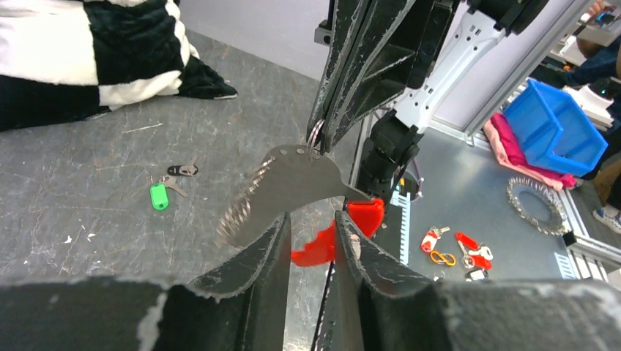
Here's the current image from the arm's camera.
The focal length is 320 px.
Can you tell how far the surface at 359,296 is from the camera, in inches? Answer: The surface at 359,296 appears at a camera distance of 2.6 in.
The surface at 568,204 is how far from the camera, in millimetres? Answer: The camera sees the surface at 568,204 at a depth of 800 mm.
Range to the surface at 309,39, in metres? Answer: The camera is separated from the surface at 309,39 by 0.806 m.
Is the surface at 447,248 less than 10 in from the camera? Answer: no
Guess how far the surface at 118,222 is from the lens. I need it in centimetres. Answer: The z-distance from the camera to the surface at 118,222 is 44.5 cm.
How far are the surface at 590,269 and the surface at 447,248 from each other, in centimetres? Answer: Measured in 3D, the distance from the surface at 590,269 to the surface at 447,248 is 35.5 cm.
